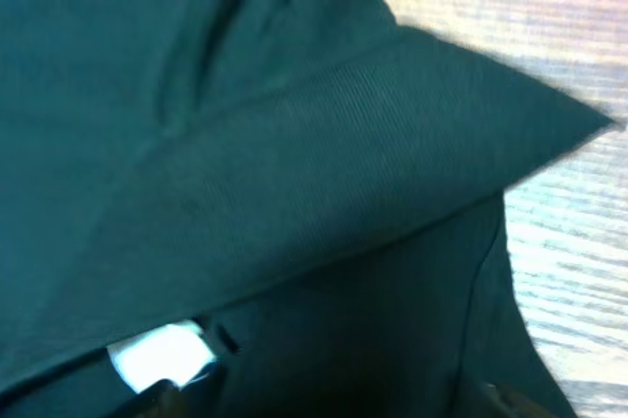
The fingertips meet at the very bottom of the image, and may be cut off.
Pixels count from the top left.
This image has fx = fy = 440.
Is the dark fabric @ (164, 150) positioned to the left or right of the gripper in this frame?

left

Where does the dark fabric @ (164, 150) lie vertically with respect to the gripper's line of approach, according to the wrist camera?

up 0.039 meters

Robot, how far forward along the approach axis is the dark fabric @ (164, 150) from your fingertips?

0.073 meters

